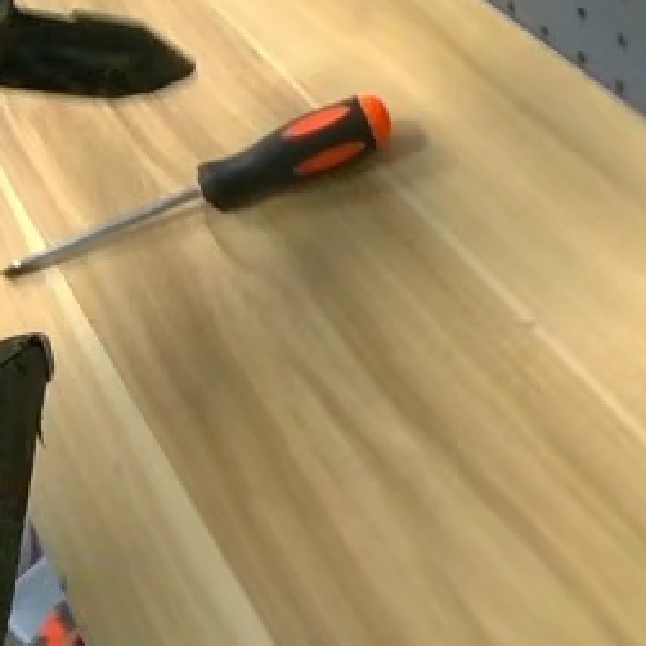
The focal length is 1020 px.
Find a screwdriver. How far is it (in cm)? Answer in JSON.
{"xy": [325, 140], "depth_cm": 41.8}
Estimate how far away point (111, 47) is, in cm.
31.6
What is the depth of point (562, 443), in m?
0.333
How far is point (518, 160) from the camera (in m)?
0.409
